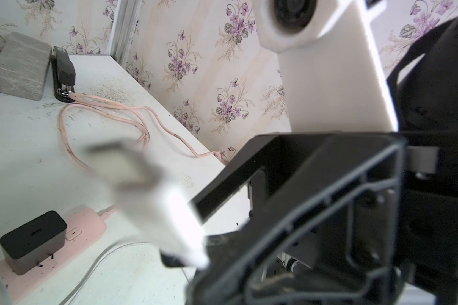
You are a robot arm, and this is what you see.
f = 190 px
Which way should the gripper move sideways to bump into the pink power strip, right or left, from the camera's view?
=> Left.
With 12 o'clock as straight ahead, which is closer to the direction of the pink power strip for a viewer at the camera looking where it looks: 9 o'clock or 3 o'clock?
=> 9 o'clock.
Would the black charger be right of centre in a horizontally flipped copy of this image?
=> Yes.
